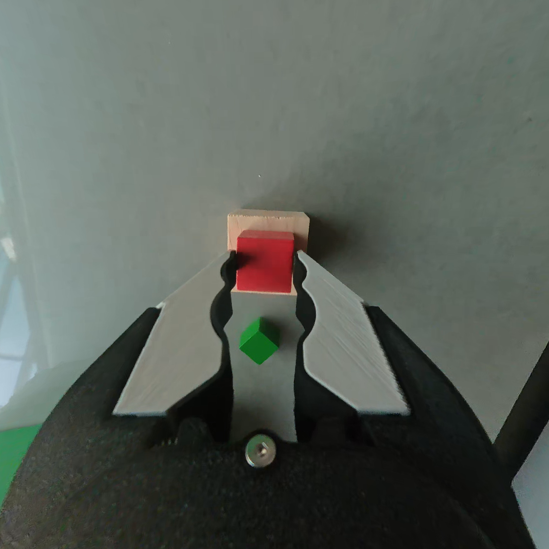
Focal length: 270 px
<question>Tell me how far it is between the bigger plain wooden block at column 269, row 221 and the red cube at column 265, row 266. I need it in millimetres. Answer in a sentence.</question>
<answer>Measured in 3D, the distance from the bigger plain wooden block at column 269, row 221 to the red cube at column 265, row 266 is 36 mm.</answer>
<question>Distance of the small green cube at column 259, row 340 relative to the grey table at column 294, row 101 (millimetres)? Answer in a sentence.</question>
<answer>The grey table at column 294, row 101 and the small green cube at column 259, row 340 sit about 179 mm from each other.</answer>
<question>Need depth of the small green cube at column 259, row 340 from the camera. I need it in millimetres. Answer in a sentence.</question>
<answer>The photo places the small green cube at column 259, row 340 at a depth of 218 mm.</answer>
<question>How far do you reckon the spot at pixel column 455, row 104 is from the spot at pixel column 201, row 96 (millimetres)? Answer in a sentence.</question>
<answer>In the real scene, the spot at pixel column 455, row 104 and the spot at pixel column 201, row 96 are separated by 174 mm, point to point.</answer>
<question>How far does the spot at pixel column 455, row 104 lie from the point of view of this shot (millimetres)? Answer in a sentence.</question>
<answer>Looking through the camera, the spot at pixel column 455, row 104 is about 188 mm away.</answer>
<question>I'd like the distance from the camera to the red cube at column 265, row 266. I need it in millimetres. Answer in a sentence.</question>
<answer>Along the camera's viewing axis, the red cube at column 265, row 266 is 142 mm out.</answer>
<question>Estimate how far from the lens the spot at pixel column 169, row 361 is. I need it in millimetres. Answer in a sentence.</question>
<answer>From where the picture was taken, the spot at pixel column 169, row 361 is about 73 mm away.</answer>
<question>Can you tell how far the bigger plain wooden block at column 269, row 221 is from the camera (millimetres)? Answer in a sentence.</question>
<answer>The bigger plain wooden block at column 269, row 221 lies at roughly 164 mm from the camera.</answer>
